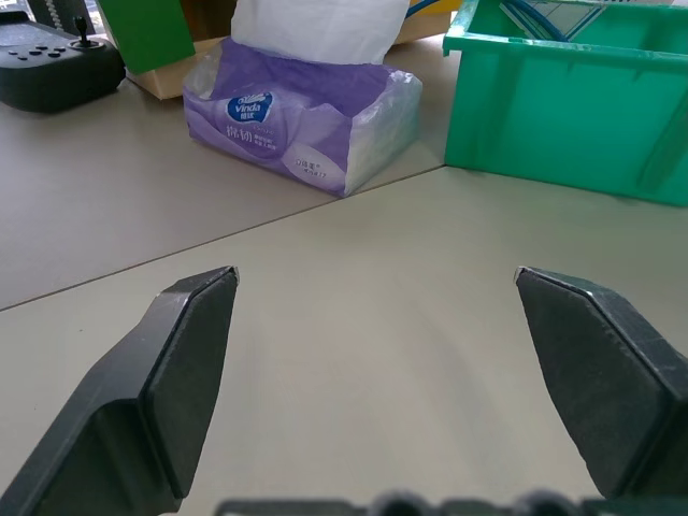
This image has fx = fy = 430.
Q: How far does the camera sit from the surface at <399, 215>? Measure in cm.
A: about 22.7 centimeters
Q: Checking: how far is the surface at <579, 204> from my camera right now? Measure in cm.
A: about 23.5 centimeters
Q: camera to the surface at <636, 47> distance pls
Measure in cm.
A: about 27.1 centimeters
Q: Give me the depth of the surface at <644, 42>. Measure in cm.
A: about 26.8 centimeters
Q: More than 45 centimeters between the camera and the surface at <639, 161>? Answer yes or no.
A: no
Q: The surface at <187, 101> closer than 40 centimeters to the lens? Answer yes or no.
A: yes
